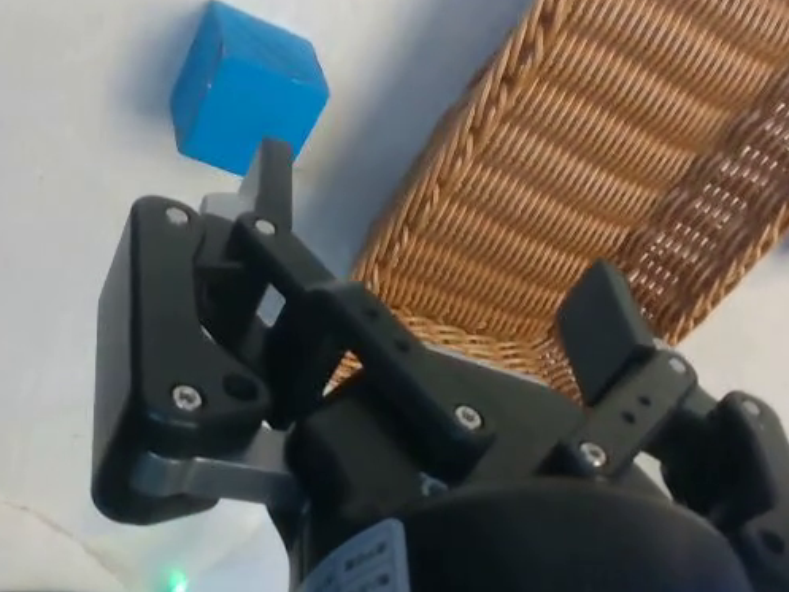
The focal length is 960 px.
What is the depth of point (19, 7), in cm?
40.5
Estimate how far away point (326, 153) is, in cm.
47.6
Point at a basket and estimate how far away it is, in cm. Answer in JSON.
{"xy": [638, 130], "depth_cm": 48.2}
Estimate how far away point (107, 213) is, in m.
0.48
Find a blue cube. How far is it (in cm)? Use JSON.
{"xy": [251, 83], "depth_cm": 39.1}
